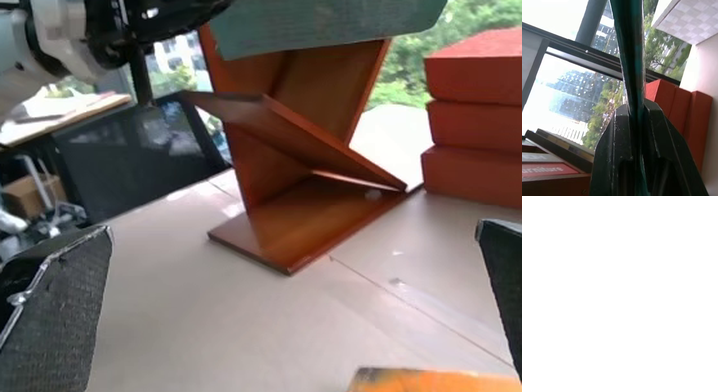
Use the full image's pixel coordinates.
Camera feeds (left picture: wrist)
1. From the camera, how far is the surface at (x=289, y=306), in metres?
0.467
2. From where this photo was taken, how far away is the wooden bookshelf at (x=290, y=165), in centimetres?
69.1
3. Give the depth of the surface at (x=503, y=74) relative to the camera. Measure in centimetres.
48.7
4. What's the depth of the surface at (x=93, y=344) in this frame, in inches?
3.5
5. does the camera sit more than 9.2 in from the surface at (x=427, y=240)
yes
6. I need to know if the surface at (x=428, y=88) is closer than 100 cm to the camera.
yes
